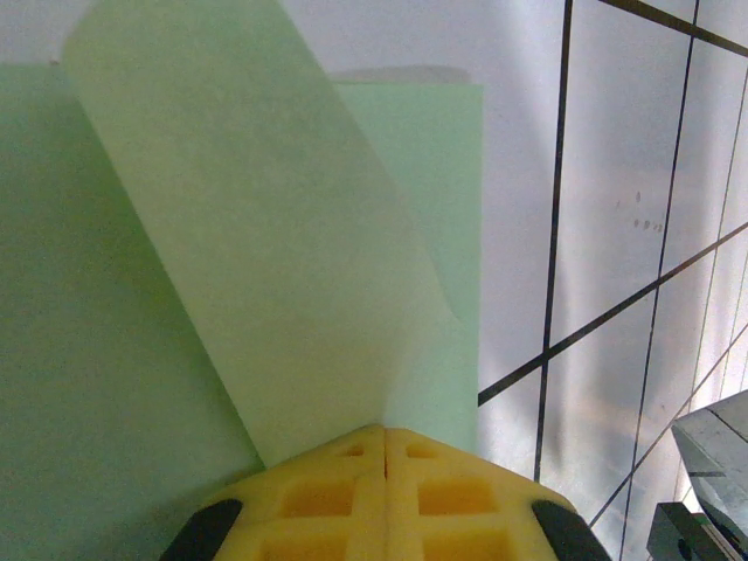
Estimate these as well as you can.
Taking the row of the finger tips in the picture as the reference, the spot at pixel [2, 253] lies above it.
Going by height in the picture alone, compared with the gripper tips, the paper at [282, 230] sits higher.
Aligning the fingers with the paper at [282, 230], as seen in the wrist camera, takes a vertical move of 5 centimetres up.
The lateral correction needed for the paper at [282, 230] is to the left.
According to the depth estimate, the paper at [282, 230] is 7 centimetres from the camera.
